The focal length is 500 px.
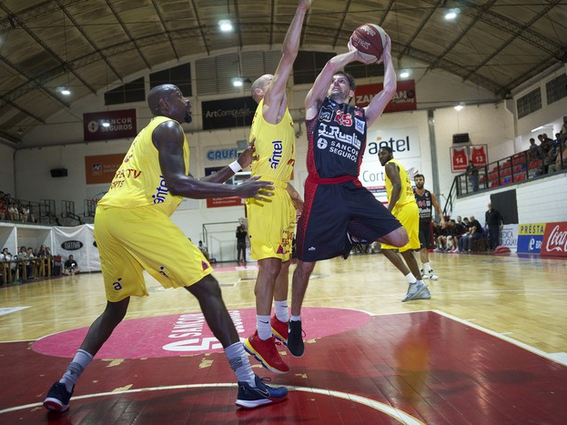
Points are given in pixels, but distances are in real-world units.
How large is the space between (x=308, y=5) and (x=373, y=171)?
23664 mm

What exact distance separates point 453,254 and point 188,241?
17.9 meters

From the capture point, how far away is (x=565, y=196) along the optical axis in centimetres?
1667

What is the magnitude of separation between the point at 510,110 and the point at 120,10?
66.1 feet

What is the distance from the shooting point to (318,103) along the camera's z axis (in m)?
3.87

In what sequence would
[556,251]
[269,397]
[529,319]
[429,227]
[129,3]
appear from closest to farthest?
[269,397] → [529,319] → [429,227] → [556,251] → [129,3]

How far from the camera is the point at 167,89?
10.2 feet

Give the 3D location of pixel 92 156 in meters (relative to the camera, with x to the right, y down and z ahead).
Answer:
(-10.84, -3.15, 28.63)

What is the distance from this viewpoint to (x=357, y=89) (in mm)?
25750

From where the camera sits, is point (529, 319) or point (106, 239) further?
point (529, 319)

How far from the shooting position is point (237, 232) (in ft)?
78.5

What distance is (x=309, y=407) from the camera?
2648 mm

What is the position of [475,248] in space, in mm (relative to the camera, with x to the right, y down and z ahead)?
(7468, 1416, 19357)

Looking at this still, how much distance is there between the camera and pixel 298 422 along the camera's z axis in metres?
2.42

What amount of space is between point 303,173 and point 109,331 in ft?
80.5

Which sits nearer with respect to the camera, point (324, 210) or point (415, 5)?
point (324, 210)

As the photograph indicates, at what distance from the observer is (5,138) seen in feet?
90.6

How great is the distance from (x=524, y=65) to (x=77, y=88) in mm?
22871

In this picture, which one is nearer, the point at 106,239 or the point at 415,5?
the point at 106,239

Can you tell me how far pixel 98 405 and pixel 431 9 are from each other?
2183cm

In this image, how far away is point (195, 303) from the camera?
7.90m

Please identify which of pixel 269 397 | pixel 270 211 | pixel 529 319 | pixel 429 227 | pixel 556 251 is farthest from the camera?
pixel 556 251

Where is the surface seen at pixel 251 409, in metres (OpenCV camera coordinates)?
(-0.17, 1.05, 2.68)
